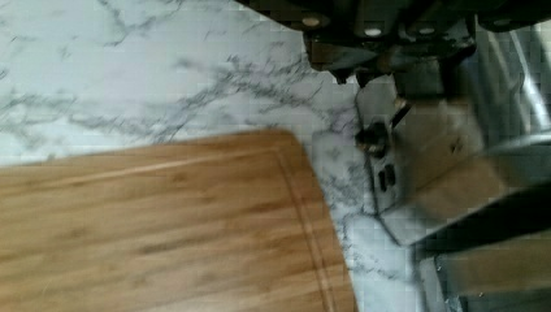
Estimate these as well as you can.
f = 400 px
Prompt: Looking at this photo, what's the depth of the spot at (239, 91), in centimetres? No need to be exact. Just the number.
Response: 38

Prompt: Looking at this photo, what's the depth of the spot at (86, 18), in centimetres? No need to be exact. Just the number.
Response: 39

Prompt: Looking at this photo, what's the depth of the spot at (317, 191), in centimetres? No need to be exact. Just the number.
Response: 34

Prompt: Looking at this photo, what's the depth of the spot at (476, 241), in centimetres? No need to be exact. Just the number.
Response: 25

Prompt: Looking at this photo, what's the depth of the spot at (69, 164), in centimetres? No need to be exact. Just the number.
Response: 32

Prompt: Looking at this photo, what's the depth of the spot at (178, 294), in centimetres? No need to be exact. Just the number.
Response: 30

